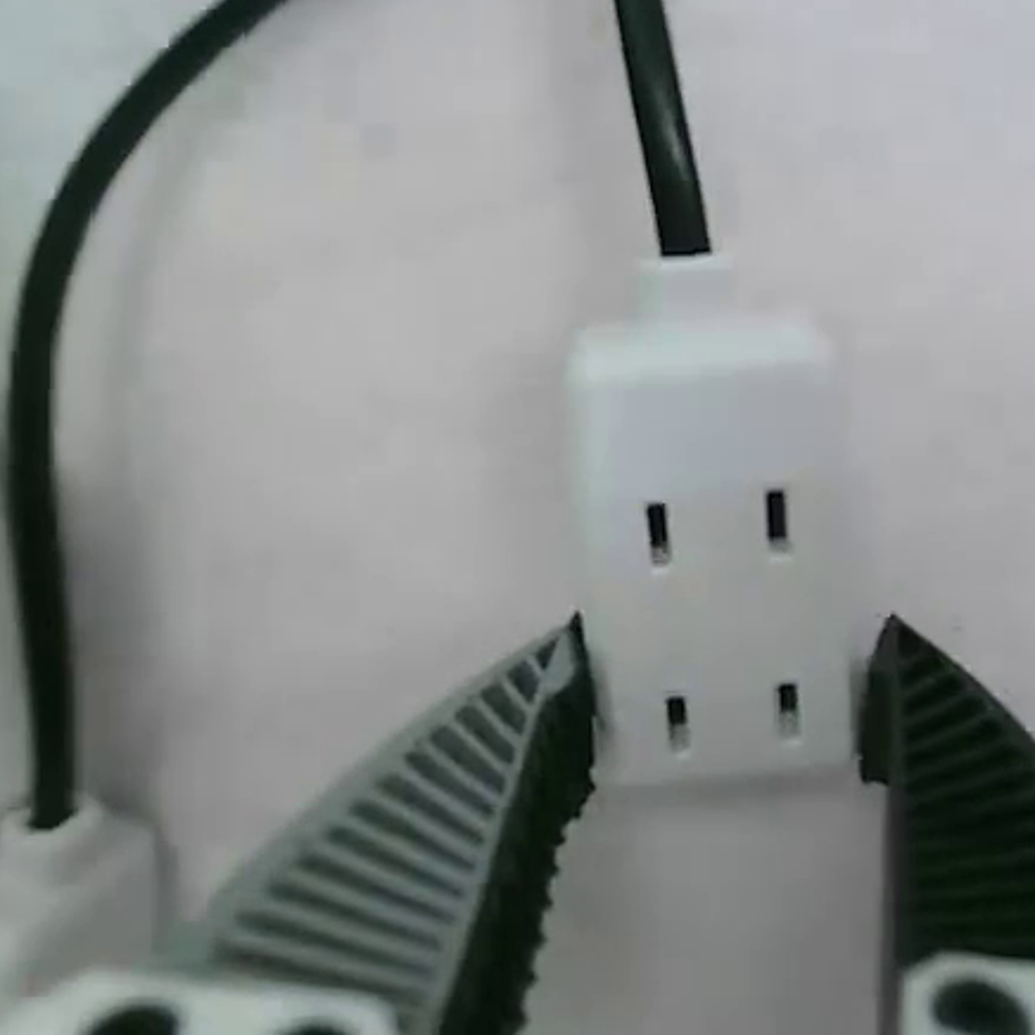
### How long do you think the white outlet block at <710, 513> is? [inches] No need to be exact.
2

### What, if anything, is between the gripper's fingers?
The lower part of a white block with slots is between the fingers.

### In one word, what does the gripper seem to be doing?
Grasping

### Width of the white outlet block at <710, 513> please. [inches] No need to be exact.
1

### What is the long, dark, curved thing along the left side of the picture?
A black cable

